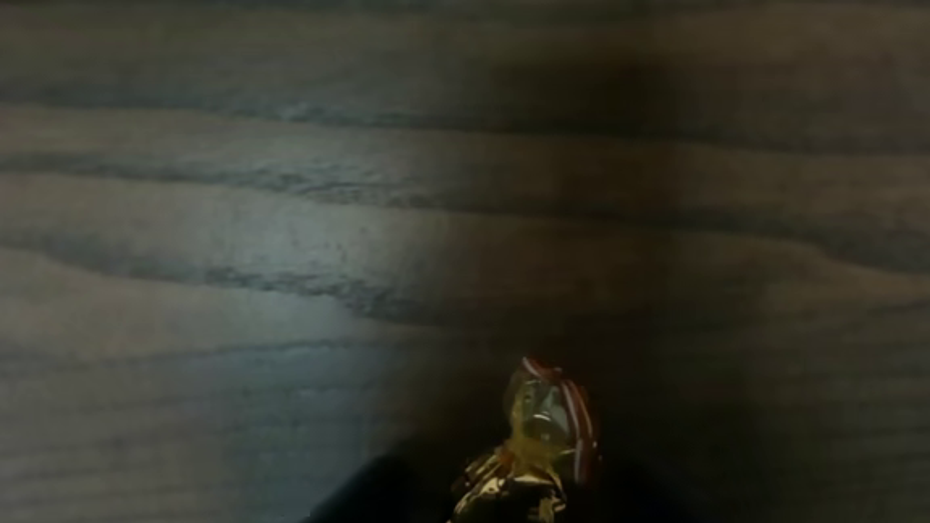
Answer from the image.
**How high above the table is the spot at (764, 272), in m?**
0.000 metres

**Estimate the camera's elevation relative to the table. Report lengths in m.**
0.095 metres

